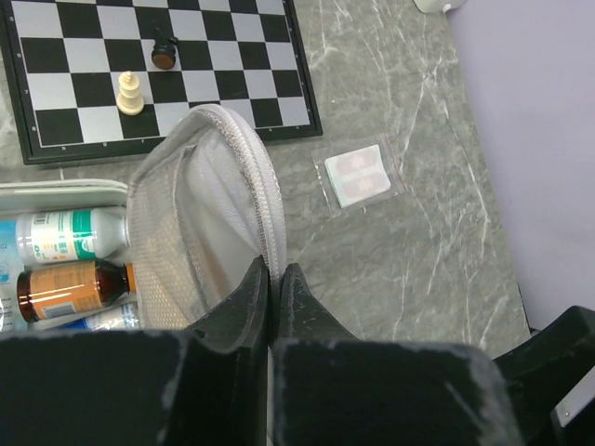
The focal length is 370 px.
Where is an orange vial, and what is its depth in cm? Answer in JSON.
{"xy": [81, 287], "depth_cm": 30.9}
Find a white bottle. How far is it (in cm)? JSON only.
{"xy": [65, 236], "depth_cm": 30.7}
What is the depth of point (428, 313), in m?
0.52
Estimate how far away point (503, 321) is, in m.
0.58
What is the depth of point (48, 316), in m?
0.30
